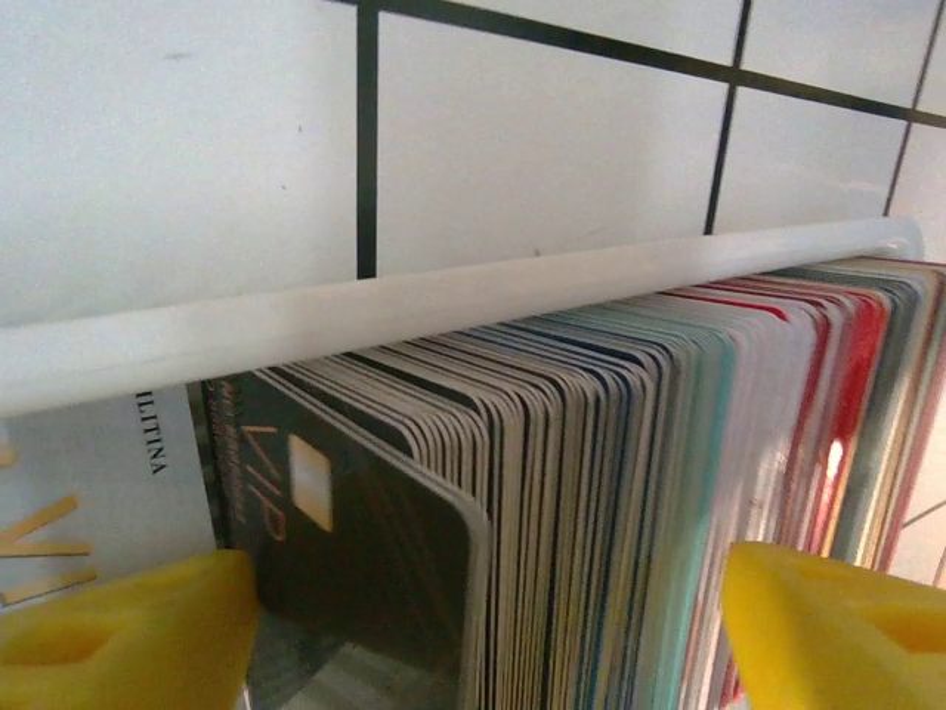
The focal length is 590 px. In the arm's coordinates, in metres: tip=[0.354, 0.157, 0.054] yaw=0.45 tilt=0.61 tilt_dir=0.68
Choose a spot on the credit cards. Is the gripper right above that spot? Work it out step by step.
Credit cards: pixel (623, 443)
Going straight down, the gripper lands at: (485, 576)
Offset right in the image ≈ 0.011 m
Offset up in the image ≈ 0.027 m
Image right, in the arm's axes = (cos(yaw), sin(yaw)) = (cos(0.45), sin(0.45)) = (0.900, 0.435)
Image up, in the arm's axes = (-sin(yaw), cos(yaw)) = (-0.435, 0.900)
Move = offset right × image right + offset up × image up = 0.011 × (0.900, 0.435) + 0.027 × (-0.435, 0.900) = (-0.002, 0.029) m
New position = tip + move = (0.354, 0.157) + (-0.002, 0.029) = (0.352, 0.186) m
Distance to move = √((-0.002)² + 0.029²) = 0.029 m
Lined up (within 0.02 m)? 0.029 ≥ 0.02, so no
